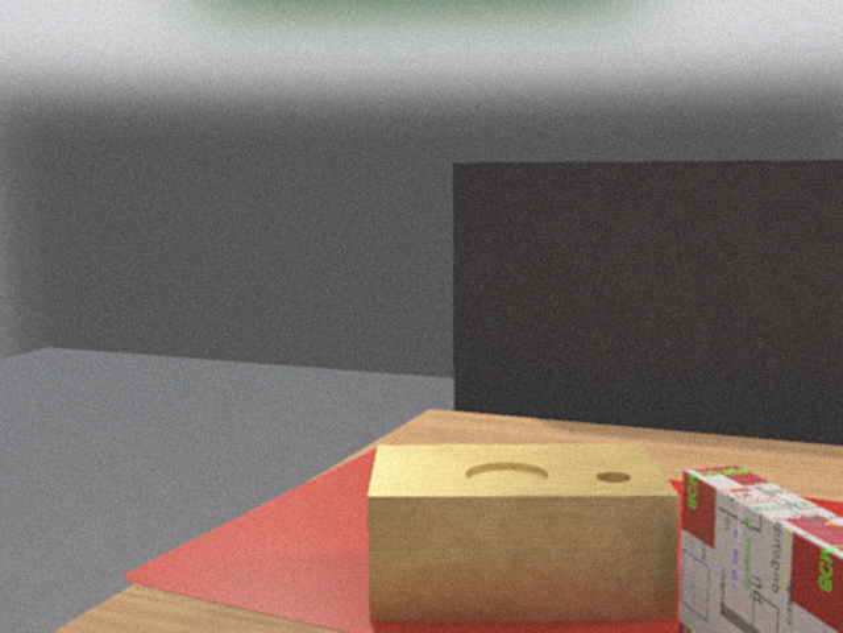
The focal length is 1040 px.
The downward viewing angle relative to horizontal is 9°.
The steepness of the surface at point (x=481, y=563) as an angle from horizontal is 90°.
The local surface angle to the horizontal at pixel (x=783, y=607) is 90°.
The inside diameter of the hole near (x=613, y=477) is 2.1cm.
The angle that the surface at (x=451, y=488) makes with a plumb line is 90°.
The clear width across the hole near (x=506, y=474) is 5.0cm.
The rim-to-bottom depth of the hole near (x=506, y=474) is 0.4cm.
